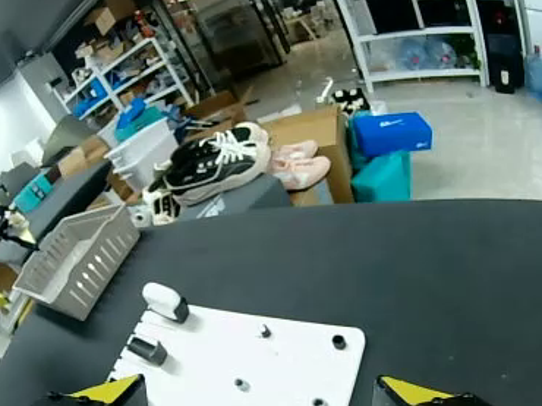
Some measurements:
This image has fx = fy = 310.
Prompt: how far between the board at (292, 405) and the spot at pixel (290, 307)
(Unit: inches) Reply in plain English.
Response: The segment joining the board at (292, 405) and the spot at pixel (290, 307) has a length of 5 inches.

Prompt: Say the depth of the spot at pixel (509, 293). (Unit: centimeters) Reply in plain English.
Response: The spot at pixel (509, 293) lies at roughly 23 centimeters from the camera.

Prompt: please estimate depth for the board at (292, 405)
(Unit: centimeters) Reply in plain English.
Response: Relative to the camera, the board at (292, 405) sits at a depth of 22 centimeters.

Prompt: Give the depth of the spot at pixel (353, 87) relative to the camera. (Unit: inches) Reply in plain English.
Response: In camera coordinates, the spot at pixel (353, 87) has a depth of 118 inches.

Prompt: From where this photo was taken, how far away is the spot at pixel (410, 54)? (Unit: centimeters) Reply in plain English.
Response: From the viewpoint of this photo, the spot at pixel (410, 54) is 256 centimeters away.

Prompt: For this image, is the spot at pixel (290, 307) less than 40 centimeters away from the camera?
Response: Yes.

